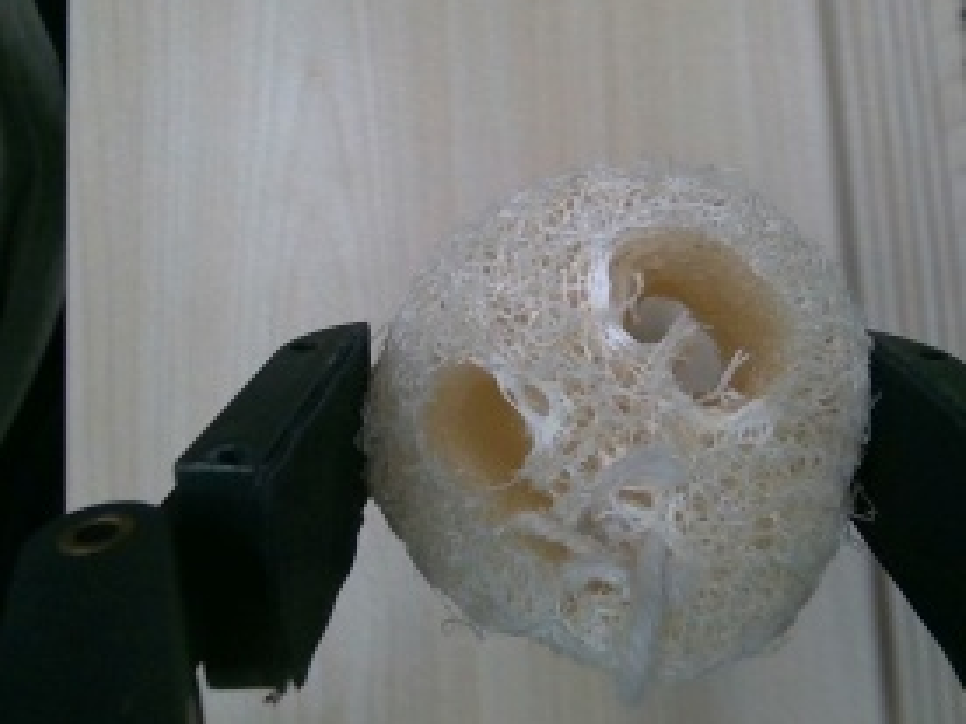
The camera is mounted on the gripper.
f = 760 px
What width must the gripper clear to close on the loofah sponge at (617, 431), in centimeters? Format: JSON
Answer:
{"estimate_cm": 5.4}
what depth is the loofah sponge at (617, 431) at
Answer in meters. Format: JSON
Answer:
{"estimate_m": 0.079}
